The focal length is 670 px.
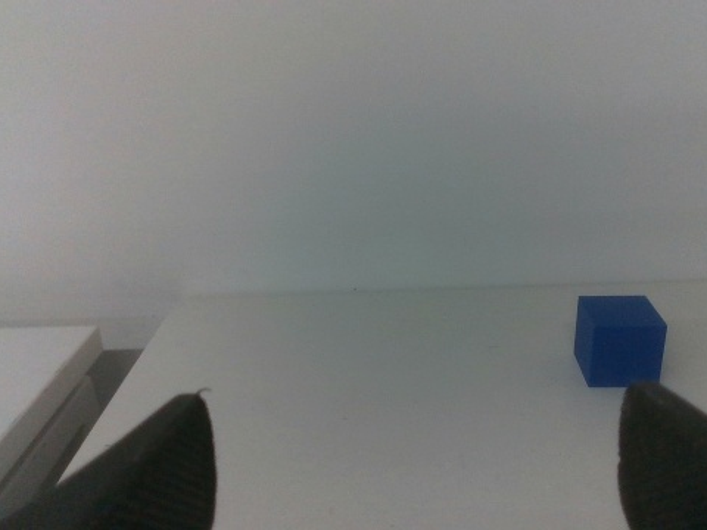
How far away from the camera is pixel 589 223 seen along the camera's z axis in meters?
0.61

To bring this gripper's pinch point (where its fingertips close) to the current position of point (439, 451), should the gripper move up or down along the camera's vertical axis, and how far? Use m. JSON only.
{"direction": "down", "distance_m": 0.088}

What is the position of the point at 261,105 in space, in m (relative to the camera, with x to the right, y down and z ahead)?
(-0.080, -0.140, 0.589)

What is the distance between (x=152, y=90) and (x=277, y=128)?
0.362 ft

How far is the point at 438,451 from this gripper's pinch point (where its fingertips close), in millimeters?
320

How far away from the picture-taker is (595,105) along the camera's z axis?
1.878 feet

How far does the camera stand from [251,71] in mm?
579

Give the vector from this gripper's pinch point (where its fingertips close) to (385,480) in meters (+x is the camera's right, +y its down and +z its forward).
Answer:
(0.008, 0.099, 0.282)

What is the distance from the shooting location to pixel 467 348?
0.54 meters

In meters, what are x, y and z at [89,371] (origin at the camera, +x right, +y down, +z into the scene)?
(-0.236, 0.096, 0.616)

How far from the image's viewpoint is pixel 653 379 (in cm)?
46.3

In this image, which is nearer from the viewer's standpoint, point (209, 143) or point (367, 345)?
point (367, 345)

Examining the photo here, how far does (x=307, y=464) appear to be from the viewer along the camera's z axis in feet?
1.38

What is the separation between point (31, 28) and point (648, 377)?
56.2cm

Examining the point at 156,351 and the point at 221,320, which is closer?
the point at 156,351

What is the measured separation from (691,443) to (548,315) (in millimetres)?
511

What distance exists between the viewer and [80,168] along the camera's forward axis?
2.035 ft

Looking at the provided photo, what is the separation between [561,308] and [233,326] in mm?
296

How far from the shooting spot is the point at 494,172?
23.64 inches

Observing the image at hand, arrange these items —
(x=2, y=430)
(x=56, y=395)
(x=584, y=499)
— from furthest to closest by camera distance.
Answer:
(x=56, y=395) > (x=2, y=430) > (x=584, y=499)

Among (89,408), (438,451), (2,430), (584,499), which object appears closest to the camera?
(584,499)

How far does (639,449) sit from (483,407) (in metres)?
0.37

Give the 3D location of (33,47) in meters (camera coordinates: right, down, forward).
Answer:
(-0.268, -0.183, 0.581)

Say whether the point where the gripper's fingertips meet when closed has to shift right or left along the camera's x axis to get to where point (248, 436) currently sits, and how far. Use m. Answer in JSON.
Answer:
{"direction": "left", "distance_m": 0.081}

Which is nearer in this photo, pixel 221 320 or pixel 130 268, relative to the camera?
pixel 221 320

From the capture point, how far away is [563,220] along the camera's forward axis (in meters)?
0.61

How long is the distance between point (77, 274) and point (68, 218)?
0.06 m
